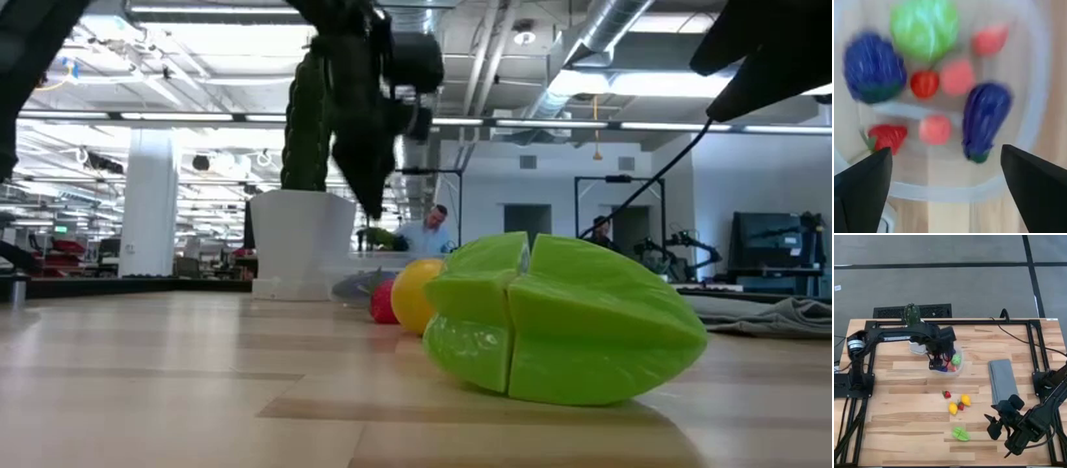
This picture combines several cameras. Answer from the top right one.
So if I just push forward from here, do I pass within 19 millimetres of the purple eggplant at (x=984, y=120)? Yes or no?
No
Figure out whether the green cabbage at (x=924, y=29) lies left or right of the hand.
From what I can see, left.
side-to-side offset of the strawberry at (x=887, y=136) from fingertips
It comes to 43 millimetres to the left.
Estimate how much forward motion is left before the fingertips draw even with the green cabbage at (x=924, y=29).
Around 59 millimetres to go.
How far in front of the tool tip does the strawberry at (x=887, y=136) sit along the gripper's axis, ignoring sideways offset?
Roughly 63 millimetres ahead of the tips.
